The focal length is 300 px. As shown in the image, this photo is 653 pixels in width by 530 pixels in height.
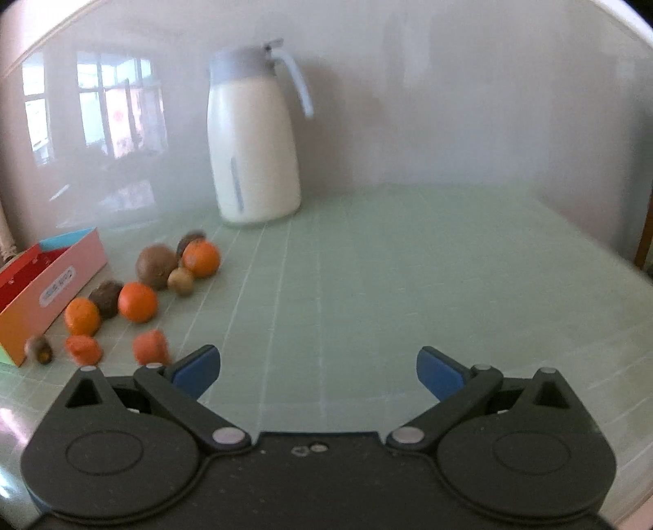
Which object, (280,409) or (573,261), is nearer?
(280,409)

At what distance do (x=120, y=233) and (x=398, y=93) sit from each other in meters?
0.567

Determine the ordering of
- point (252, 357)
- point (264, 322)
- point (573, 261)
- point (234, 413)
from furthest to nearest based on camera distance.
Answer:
point (573, 261) > point (264, 322) > point (252, 357) > point (234, 413)

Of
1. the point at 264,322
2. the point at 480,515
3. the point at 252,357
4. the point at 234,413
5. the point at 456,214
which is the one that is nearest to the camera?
the point at 480,515

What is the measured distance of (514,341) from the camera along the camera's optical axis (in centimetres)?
18.8

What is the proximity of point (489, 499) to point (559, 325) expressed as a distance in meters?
0.228

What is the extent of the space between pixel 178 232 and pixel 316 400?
0.383 metres

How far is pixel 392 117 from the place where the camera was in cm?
46.4

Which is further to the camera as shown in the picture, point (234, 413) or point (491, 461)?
point (234, 413)

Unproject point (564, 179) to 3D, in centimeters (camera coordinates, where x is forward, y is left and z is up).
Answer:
(49.3, -55.0, 22.0)

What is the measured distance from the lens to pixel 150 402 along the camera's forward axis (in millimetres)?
70

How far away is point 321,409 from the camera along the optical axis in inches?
6.52

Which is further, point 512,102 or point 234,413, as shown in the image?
point 512,102

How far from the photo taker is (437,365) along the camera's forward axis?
0.109 metres

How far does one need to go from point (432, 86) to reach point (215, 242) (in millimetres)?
447

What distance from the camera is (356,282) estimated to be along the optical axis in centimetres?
27.8

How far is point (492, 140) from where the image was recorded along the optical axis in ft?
1.546

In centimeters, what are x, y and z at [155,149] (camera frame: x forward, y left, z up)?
(48.8, 31.6, 24.7)

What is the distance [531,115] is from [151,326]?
2.335ft

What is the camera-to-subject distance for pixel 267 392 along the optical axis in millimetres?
179

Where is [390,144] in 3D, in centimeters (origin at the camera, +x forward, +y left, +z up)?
(48.9, -12.5, 23.2)

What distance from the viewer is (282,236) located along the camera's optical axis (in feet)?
1.258

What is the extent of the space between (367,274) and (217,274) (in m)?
0.159
